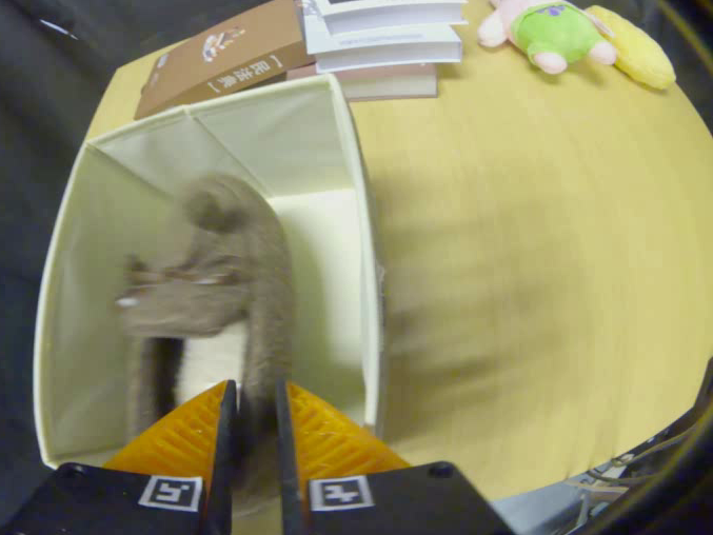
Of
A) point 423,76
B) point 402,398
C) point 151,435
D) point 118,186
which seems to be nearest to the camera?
point 151,435

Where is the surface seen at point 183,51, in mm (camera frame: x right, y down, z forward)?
(-256, -416, 409)

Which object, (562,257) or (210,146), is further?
(562,257)

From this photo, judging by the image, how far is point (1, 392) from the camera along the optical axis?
0.31 m

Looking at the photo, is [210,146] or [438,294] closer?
[210,146]

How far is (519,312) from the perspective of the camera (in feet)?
0.93

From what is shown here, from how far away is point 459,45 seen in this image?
0.29 metres

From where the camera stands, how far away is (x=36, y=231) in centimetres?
44.8

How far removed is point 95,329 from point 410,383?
254mm

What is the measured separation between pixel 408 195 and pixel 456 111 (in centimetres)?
14.2

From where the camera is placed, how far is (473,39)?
0.38m

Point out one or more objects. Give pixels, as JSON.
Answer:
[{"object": "box", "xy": [369, 284]}]

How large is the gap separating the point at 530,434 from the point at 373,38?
1.542 feet

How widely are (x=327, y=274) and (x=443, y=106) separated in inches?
10.21

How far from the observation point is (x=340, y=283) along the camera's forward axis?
290mm

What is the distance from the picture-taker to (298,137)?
8.84 inches

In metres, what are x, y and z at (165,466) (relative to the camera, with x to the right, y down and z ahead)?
(-0.048, 0.066, 0.071)

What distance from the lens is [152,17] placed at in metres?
0.48
